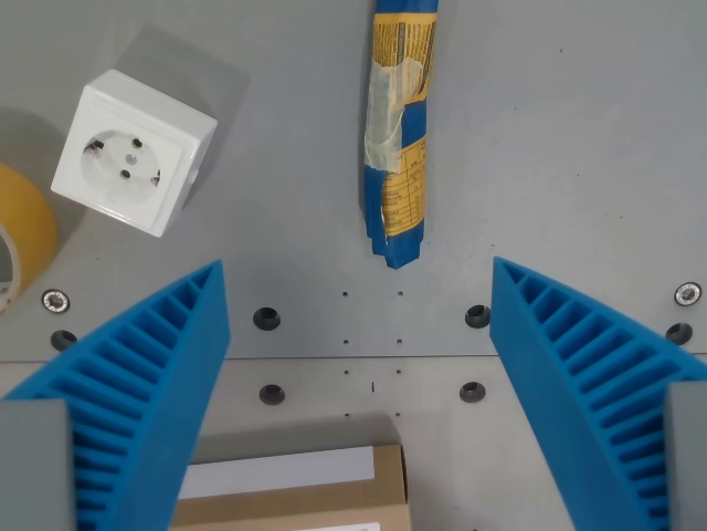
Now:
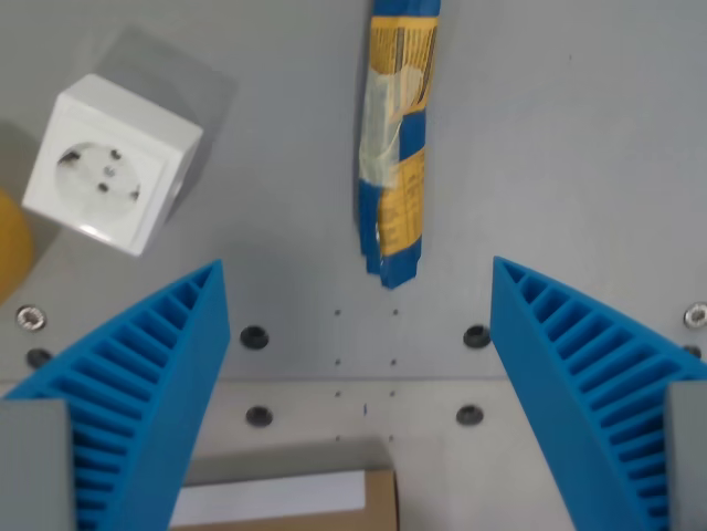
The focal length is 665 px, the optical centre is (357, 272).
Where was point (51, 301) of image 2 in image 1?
[75, 285]
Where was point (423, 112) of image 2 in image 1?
[424, 102]
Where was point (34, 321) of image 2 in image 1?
[58, 304]
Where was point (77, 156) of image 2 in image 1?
[101, 145]
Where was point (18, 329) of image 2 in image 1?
[44, 311]
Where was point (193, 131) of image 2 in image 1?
[208, 122]
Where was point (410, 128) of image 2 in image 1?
[411, 117]
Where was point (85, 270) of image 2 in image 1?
[107, 255]
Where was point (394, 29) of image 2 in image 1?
[396, 24]
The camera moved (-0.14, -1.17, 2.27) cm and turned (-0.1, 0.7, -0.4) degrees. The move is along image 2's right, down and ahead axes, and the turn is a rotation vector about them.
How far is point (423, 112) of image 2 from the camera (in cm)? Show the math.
Match in image 1: (424, 102)
Lens distortion: small
Corrected for the turn = (424, 102) rotated by (0.1, -0.7, 0.4) degrees = (417, 101)
Shift in y = 101 - 112 = -11 px
Pixels from centre = 101 - 272 = -171 px
Depth = (focal length × move down - pixels from centre × move ahead) / shift = (665 × (-1.17) - (-171) × 2.27) / (-11) = (-778.05 - (-388.17)) / (-11) = -389.88 / (-11) = 35.4 cm
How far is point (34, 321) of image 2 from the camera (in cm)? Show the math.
Match in image 1: (58, 304)
Lens distortion: small
Corrected for the turn = (58, 304) rotated by (0.1, -0.7, 0.4) degrees = (48, 301)
Shift in y = 301 - 321 = -20 px
Pixels from centre = 301 - 272 = 29 px
Depth = (focal length × move down - pixels from centre × move ahead) / shift = (665 × (-1.17) - 29 × 2.27) / (-20) = (-778.05 - 65.83) / (-20) = -843.88 / (-20) = 42.2 cm
